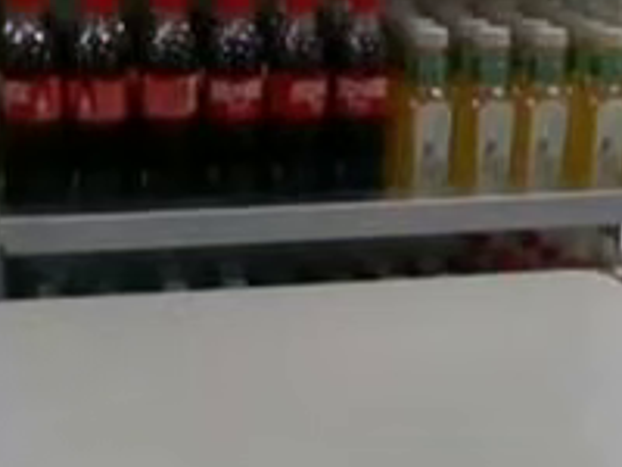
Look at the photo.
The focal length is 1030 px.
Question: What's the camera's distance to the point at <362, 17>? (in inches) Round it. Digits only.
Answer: 45

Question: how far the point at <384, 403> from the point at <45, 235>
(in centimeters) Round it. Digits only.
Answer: 67

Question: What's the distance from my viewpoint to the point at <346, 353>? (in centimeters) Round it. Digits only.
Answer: 57

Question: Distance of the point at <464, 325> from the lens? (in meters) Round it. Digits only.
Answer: 0.61

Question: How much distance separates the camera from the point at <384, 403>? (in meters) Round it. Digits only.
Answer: 0.51

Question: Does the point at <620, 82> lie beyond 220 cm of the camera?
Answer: nope

